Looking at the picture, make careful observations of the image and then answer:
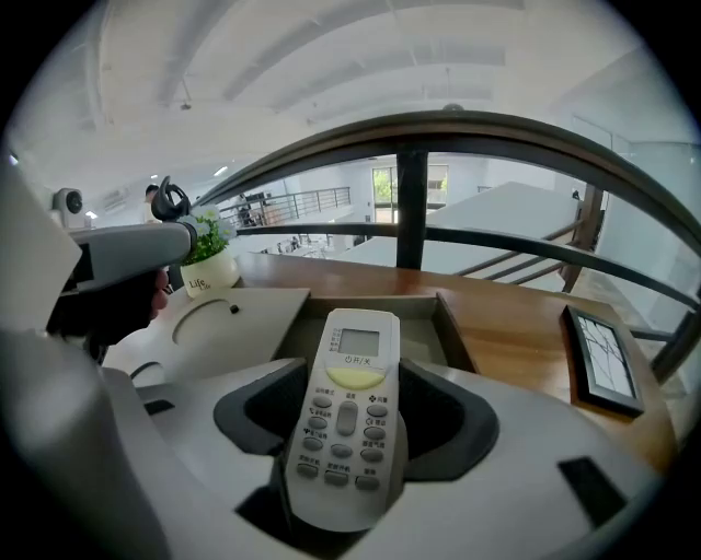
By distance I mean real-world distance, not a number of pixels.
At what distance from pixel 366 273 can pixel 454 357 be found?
8.78 inches

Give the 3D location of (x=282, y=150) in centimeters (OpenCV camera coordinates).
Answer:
(-18.3, -34.1, 35.1)

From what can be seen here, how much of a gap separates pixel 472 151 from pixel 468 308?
0.873 ft

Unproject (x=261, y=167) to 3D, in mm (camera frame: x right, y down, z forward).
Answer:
(-272, -337, 406)

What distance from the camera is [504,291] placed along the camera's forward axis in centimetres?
22.0

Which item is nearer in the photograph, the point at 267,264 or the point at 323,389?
the point at 323,389

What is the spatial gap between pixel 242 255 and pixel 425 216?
56.9 centimetres

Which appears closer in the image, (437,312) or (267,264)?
(437,312)

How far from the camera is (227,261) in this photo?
30.0 centimetres

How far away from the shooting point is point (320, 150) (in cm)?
31.3

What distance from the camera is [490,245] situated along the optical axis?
280mm

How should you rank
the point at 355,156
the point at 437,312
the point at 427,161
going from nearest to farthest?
the point at 437,312 → the point at 427,161 → the point at 355,156

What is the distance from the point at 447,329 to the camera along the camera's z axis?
0.145 m

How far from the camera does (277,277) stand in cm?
35.0

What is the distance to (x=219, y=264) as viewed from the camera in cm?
28.2

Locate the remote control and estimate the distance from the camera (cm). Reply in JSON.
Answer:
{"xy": [353, 360], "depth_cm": 9.3}

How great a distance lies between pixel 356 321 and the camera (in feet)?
0.352

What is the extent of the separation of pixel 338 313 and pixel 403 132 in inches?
12.88
